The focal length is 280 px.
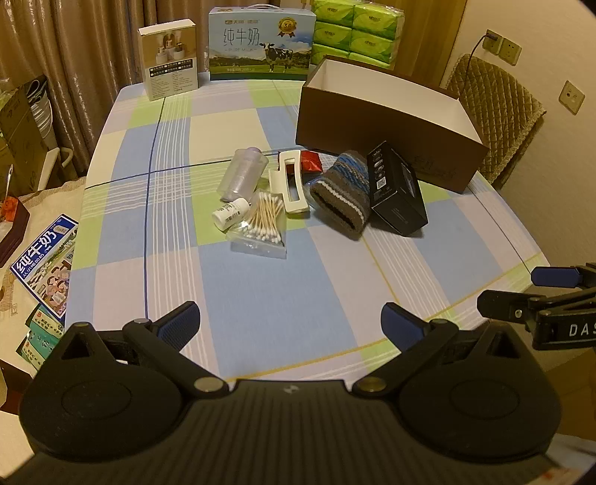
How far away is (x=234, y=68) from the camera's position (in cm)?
63.1

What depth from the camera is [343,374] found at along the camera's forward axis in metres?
0.254

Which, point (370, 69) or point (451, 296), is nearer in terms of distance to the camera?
point (451, 296)

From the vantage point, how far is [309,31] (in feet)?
1.856

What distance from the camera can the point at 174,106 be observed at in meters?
0.550

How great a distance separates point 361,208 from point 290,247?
106 millimetres

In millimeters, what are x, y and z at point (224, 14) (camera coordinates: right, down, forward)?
(-162, -542, 501)

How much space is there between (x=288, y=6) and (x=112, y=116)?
1120mm

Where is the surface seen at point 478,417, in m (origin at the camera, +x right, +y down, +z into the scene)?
(0.041, 0.039, 0.040)

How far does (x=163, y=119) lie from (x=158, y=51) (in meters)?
0.176

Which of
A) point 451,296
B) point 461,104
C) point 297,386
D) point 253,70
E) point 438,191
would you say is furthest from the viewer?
point 253,70

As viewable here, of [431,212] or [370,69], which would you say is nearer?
[431,212]

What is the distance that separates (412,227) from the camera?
35.9cm

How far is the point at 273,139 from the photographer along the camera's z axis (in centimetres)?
49.5

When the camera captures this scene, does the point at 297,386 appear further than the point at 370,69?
No

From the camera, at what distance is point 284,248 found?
0.344 m

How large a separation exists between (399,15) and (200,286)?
2.652 ft

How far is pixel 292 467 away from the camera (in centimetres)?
3.7

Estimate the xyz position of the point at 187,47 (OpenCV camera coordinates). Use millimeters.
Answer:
(-243, -446, 506)

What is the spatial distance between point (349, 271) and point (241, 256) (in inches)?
5.25

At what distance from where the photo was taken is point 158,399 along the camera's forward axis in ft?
0.166

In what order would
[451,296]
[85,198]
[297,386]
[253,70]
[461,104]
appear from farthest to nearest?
[253,70] → [461,104] → [85,198] → [451,296] → [297,386]

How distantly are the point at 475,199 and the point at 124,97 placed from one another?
86.7cm
